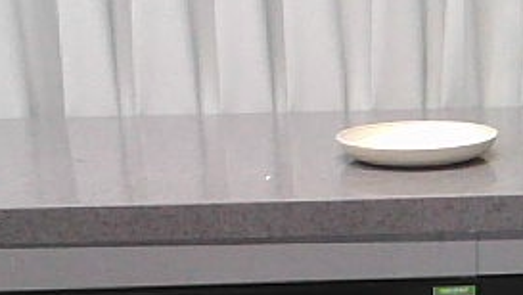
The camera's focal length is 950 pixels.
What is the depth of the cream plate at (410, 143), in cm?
108.8
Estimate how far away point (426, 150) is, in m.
1.05
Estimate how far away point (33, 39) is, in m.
1.56
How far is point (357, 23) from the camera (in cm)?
153.9
